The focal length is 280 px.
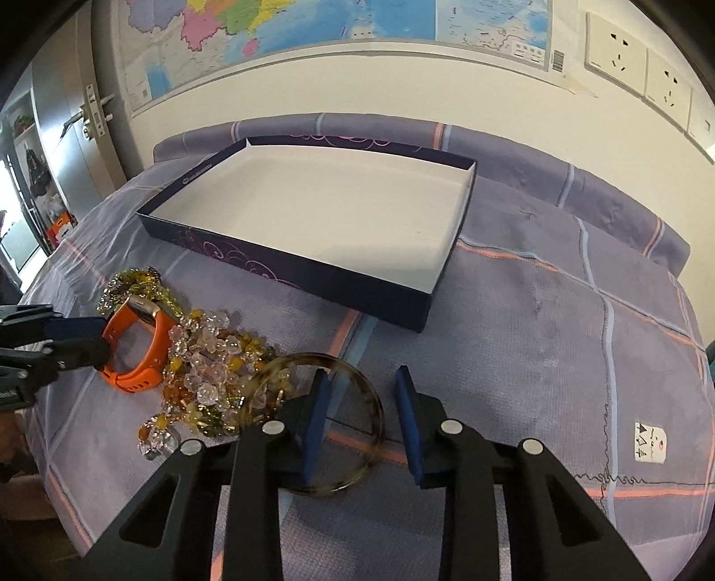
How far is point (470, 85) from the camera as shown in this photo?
0.220m

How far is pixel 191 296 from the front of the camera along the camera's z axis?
0.168 m

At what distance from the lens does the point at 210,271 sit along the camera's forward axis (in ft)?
0.596

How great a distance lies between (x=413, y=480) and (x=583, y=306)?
161 mm

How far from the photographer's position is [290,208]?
22.1 centimetres

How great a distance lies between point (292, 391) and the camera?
0.126 m

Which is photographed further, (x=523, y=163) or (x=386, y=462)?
(x=523, y=163)

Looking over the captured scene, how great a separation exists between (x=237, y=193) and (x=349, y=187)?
119 millimetres

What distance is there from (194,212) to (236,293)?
147 mm

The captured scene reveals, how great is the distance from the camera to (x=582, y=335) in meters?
0.132

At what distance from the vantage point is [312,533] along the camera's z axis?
8.3cm

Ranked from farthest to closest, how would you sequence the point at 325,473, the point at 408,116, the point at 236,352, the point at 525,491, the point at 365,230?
the point at 408,116, the point at 365,230, the point at 236,352, the point at 325,473, the point at 525,491

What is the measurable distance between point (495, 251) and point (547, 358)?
0.089m

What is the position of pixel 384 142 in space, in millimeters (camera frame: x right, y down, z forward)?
(25, -171, 243)

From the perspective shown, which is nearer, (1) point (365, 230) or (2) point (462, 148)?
(1) point (365, 230)

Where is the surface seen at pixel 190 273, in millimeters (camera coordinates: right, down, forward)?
(-131, -28, 183)

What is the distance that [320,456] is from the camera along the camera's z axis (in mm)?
106

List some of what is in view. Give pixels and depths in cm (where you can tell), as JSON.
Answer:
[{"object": "bedspread", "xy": [559, 313], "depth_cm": 14.4}, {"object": "amber bangle", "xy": [353, 420]}, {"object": "dark box", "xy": [286, 272], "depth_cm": 15.6}, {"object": "crystal bead strand", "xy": [210, 376]}]
